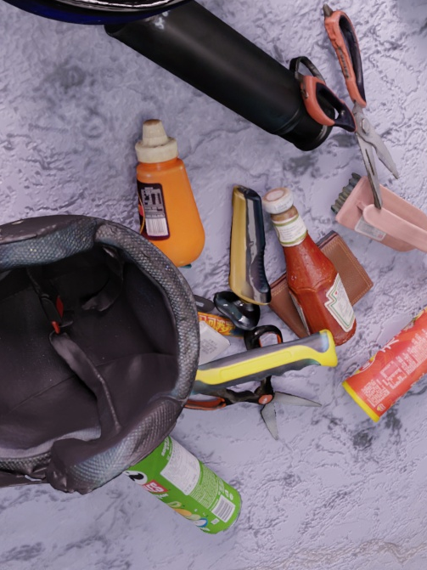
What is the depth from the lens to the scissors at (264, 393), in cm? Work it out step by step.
Edges: (202, 364), (319, 405)
Real size across the line of sight ≈ 15.8 cm
Apparent size = √((319 − 202)² + (405 − 364)²) = 124 px
Focal length ≈ 780 px
Depth = focal length × real size / apparent size = 780 × 15.8 / 124 = 99.4 cm
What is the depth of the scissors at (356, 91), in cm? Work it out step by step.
Edges: (322, 9), (383, 206)
Real size across the line of sight ≈ 21.7 cm
Apparent size = √((383 − 322)² + (206 − 9)²) = 206 px
Depth = focal length × real size / apparent size = 780 × 21.7 / 206 = 82.2 cm
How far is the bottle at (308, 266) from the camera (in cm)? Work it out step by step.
Edges: (269, 190), (344, 343)
Real size across the line of sight ≈ 19.4 cm
Apparent size = √((344 − 269)² + (343 − 190)²) = 170 px
Depth = focal length × real size / apparent size = 780 × 19.4 / 170 = 89.0 cm
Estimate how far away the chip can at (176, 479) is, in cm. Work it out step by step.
Edges: (147, 455), (232, 524)
Real size across the line of sight ≈ 13.5 cm
Apparent size = √((232 − 147)² + (524 − 455)²) = 109 px
Depth = focal length × real size / apparent size = 780 × 13.5 / 109 = 96.6 cm
